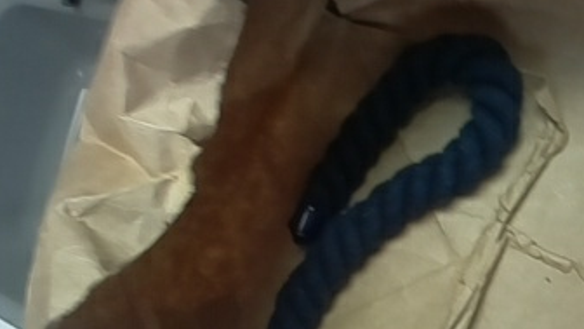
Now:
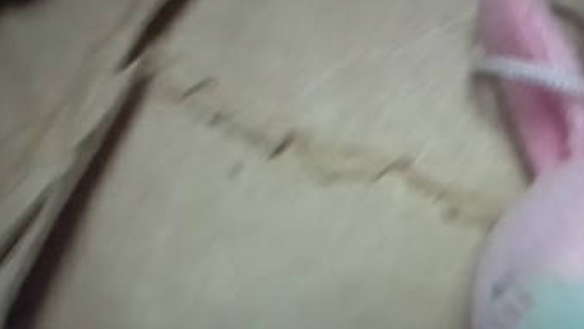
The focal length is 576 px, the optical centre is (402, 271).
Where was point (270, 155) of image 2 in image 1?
[564, 272]
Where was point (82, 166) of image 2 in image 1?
[480, 279]
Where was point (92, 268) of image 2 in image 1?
[487, 323]
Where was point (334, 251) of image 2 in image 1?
out of view
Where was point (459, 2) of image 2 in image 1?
out of view
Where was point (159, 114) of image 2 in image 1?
[512, 255]
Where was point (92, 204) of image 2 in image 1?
[485, 295]
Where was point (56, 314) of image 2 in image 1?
out of view
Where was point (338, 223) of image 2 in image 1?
out of view
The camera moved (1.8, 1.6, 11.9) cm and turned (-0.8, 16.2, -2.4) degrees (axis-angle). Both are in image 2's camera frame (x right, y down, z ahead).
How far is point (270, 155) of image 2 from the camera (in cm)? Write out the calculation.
Match in image 1: (564, 272)
Lens distortion: small
Without the rotation = (564, 272) rotated by (0.8, -16.2, 2.4) degrees = (397, 267)
Shift in x = 397 - 270 = 127 px
Pixels from centre = 397 - 402 = -5 px
Depth = (focal length · move right - pixels from centre · move ahead) / shift = (576 · 1.8 - (-5) · 11.9) / 127 = (1036.8 - (-59.5)) / 127 = 1096.3 / 127 = 8.6 cm
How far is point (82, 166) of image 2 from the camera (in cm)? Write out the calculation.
Match in image 1: (480, 279)
Lens distortion: too large to triangulate
Depth by eye ≈ 8.6 cm
